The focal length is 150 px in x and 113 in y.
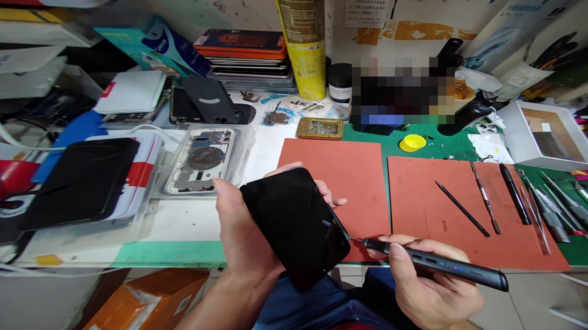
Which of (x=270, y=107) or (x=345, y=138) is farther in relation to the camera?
(x=270, y=107)

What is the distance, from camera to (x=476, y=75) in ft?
0.71

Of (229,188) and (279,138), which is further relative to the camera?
(279,138)

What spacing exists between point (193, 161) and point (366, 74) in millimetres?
368

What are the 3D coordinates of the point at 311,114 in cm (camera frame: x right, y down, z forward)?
(4.1, -14.6, 32.7)

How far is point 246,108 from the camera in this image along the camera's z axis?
0.37 meters

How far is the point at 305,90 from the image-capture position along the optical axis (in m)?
0.33

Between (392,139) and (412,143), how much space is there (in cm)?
4.3

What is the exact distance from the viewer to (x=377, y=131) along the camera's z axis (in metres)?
0.28

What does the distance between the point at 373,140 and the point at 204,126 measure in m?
0.32

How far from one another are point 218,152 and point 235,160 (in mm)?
33

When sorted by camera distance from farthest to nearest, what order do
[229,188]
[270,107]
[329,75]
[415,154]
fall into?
[270,107] > [329,75] > [415,154] > [229,188]

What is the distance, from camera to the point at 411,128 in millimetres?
268

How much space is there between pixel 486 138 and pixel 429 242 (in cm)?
33.6

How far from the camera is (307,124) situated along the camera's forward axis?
29.5 cm

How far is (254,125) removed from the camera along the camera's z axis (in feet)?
1.12

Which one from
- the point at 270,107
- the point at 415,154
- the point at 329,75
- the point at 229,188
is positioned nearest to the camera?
the point at 229,188

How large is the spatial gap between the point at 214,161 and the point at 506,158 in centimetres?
54.1

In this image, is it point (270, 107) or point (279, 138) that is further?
point (270, 107)

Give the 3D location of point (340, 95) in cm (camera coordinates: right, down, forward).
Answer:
(9.9, -19.8, 30.5)

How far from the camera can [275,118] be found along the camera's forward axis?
0.33m

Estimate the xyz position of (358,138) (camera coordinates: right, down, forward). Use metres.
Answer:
(0.128, -0.073, 0.277)

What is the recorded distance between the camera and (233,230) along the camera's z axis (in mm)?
141
